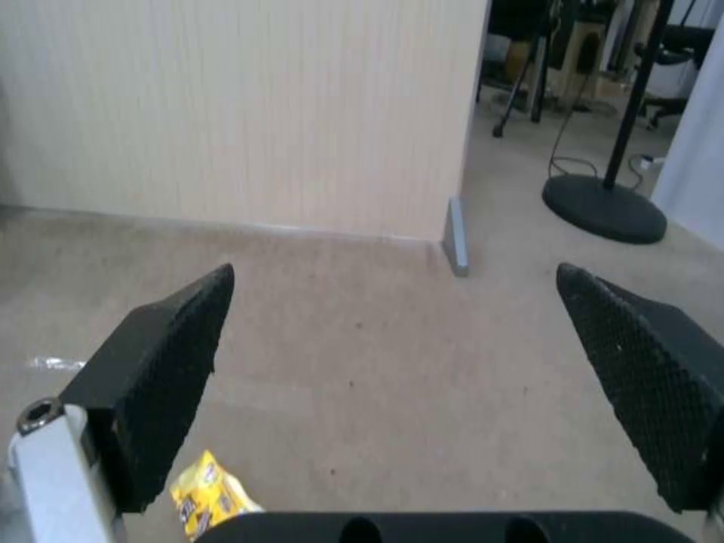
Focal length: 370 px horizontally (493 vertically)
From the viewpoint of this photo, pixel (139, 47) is 0.870 metres away.
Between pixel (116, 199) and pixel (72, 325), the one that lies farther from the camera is pixel (116, 199).
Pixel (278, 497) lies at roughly 0.521 metres from the camera.
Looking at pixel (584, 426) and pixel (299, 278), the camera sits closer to pixel (584, 426).
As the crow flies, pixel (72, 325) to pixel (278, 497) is 0.530 metres.
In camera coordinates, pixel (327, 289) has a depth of 0.886 metres.
